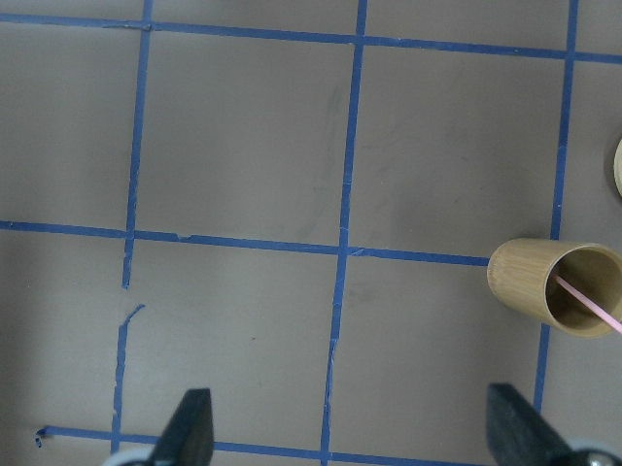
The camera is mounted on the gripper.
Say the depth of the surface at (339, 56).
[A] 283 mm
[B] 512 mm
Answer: B
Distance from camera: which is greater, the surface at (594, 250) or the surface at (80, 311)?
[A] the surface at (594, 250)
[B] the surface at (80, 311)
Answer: B
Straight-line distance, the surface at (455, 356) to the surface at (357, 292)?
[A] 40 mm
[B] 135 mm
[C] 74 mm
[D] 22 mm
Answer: B
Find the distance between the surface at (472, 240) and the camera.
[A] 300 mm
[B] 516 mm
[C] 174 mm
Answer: B
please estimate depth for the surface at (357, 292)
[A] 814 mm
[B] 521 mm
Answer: B
